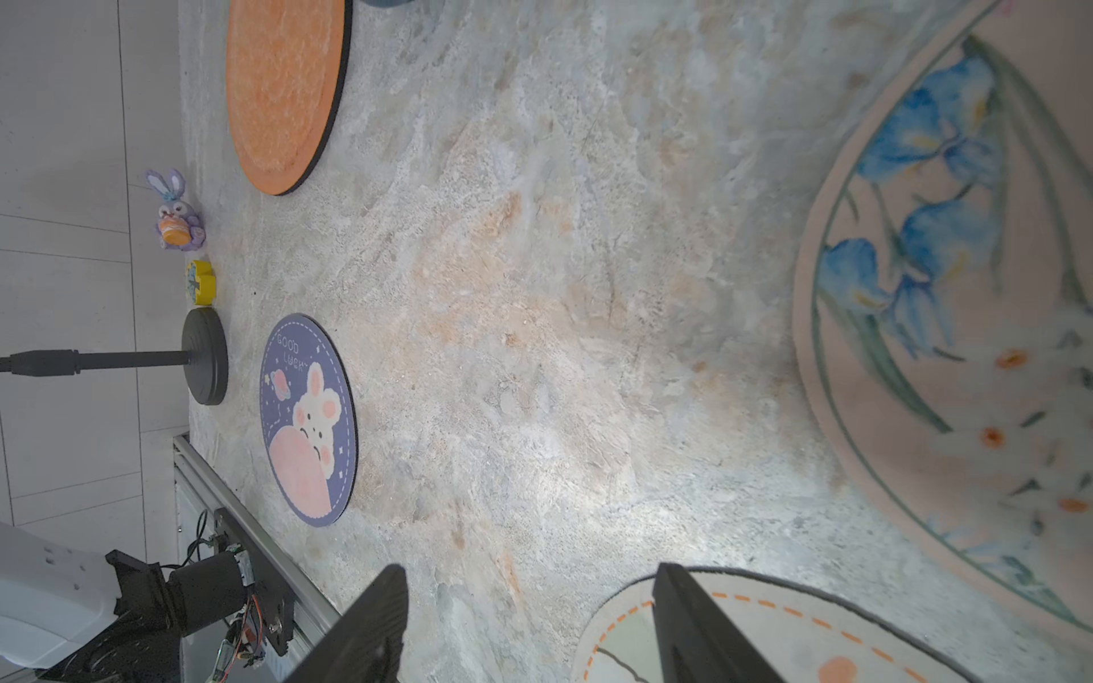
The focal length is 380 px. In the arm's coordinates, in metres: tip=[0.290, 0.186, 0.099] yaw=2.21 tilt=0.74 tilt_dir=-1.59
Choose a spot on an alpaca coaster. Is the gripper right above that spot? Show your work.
Alpaca coaster: at (769, 638)
Spot straight below the gripper: (654, 474)
Gap right in the image ≈ 0.044 m
Gap up in the image ≈ -0.048 m
Image right, in the arm's axes = (cos(yaw), sin(yaw)) = (cos(2.21), sin(2.21)) = (-0.597, 0.803)
Image up, in the arm's axes = (-sin(yaw), cos(yaw)) = (-0.803, -0.597)
Move = gap right · image right + gap up · image up = 0.044 · (-0.597, 0.803) + (-0.048) · (-0.803, -0.597) = (0.012, 0.064) m
Target = tip + move = (0.290, 0.186) + (0.012, 0.064) = (0.302, 0.250) m
Length of the move = √(0.012² + 0.064²) = 0.065 m
Lined up (within 0.02 m)? 0.065 ≥ 0.02, so no
